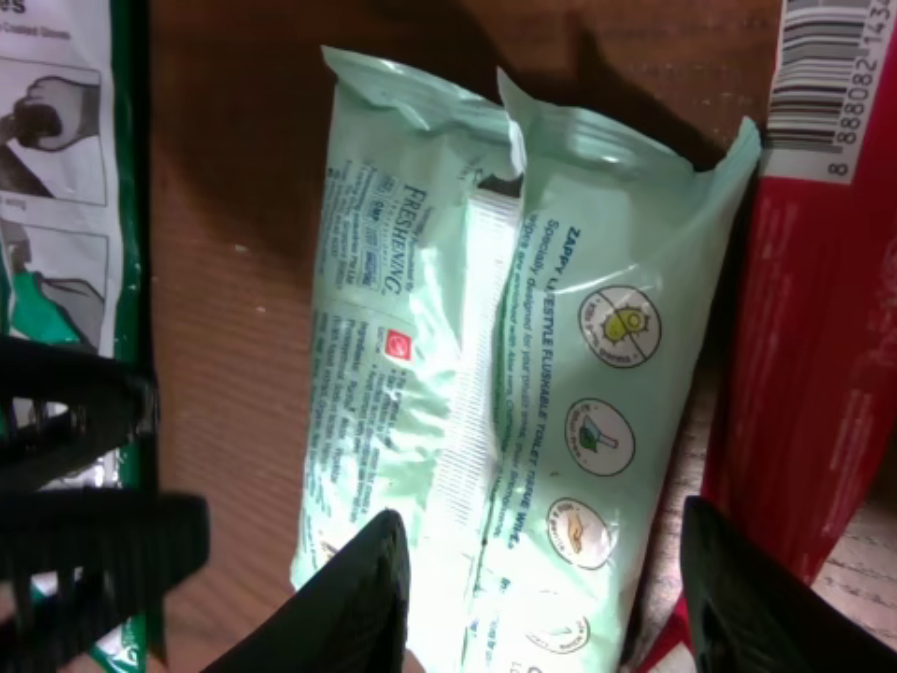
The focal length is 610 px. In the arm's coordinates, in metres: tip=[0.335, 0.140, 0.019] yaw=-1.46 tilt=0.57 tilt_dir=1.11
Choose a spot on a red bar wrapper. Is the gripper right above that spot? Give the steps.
Red bar wrapper: pixel (890, 96)
Spot straight below the gripper: (551, 535)
Error right in the picture ≈ 0.045 m
Error up in the picture ≈ 0.067 m
Picture right, in the arm's axes = (cos(yaw), sin(yaw)) = (cos(-1.46), sin(-1.46)) = (0.111, -0.994)
Picture up, in the arm's axes = (-sin(yaw), cos(yaw)) = (0.994, 0.111)
Move = error right · picture right + error up · picture up = 0.045 · (0.111, -0.994) + 0.067 · (0.994, 0.111) = (0.072, -0.037) m
Target = tip + move = (0.335, 0.140) + (0.072, -0.037) = (0.407, 0.103) m
Length of the move = √(0.072² + (-0.037)²) = 0.081 m
Lined up (within 0.02 m)? 0.081 ≥ 0.02, so no
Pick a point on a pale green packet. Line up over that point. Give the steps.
Pale green packet: pixel (415, 236)
Spot straight below the gripper: (551, 535)
Error right in the picture ≈ -0.024 m
Error up in the picture ≈ 0.050 m
Picture right, in the arm's axes = (cos(yaw), sin(yaw)) = (cos(-1.46), sin(-1.46)) = (0.111, -0.994)
Picture up, in the arm's axes = (-sin(yaw), cos(yaw)) = (0.994, 0.111)
Move = error right · picture right + error up · picture up = -0.024 · (0.111, -0.994) + 0.050 · (0.994, 0.111) = (0.047, 0.029) m
Target = tip + move = (0.335, 0.140) + (0.047, 0.029) = (0.382, 0.169) m
Length of the move = √(0.047² + 0.029²) = 0.055 m
Lined up already (within 0.02 m)? 0.055 ≥ 0.02, so no
